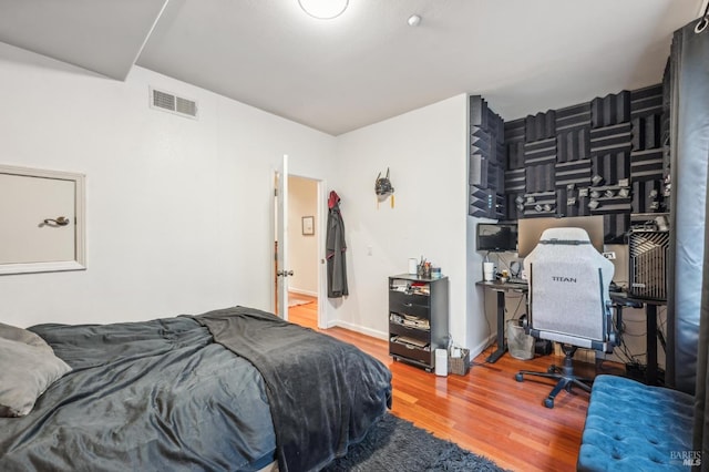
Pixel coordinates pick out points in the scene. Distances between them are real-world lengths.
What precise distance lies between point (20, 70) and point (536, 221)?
440cm

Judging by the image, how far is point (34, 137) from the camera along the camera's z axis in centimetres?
214

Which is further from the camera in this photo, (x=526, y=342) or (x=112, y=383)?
(x=526, y=342)

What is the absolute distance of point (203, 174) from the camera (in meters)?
2.99

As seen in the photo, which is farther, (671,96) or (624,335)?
(624,335)

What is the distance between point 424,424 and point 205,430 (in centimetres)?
150

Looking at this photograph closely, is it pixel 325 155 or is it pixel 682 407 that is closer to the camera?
pixel 682 407

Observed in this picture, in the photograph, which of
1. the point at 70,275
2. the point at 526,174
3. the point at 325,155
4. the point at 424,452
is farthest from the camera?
the point at 325,155

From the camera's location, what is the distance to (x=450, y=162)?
322 centimetres

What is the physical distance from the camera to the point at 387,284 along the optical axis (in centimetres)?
381

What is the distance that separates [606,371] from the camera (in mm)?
2902

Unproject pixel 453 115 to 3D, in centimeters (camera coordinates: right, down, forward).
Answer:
(102, -124, 317)

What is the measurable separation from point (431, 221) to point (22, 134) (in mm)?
3398

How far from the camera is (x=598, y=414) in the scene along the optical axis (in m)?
1.44

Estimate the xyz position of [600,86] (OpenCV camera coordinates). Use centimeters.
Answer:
(231, -140, 289)

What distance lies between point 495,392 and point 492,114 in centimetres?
282

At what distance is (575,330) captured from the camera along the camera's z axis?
2.32 meters

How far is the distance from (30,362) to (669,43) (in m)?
4.23

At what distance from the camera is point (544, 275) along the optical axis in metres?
2.42

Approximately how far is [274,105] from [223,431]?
10.2 feet

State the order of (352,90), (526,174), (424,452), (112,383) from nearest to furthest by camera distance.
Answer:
(112,383) < (424,452) < (352,90) < (526,174)

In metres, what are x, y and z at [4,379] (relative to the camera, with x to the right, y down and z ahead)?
(-1.34, 0.55, 1.18)

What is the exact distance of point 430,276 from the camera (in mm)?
3170
